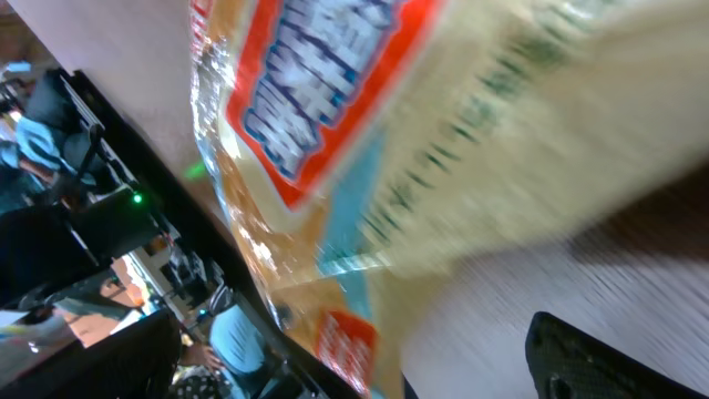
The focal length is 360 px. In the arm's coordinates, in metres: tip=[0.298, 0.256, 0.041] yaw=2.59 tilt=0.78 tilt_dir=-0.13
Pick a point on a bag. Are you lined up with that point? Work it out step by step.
Bag: pixel (427, 131)
Going straight down, the gripper lands at: (361, 319)
Offset right in the image ≈ 0.002 m
Offset up in the image ≈ 0.052 m
Image right, in the arm's axes = (cos(yaw), sin(yaw)) = (cos(2.59), sin(2.59)) = (-0.852, 0.524)
Image up, in the arm's axes = (-sin(yaw), cos(yaw)) = (-0.524, -0.852)
Move = offset right · image right + offset up · image up = 0.002 · (-0.852, 0.524) + 0.052 · (-0.524, -0.852) = (-0.029, -0.043) m
Target = tip + move = (0.298, 0.256) + (-0.029, -0.043) = (0.269, 0.213) m
Distance to move = √((-0.029)² + (-0.043)²) = 0.052 m
Lined up (within 0.02 m)? 0.052 ≥ 0.02, so no
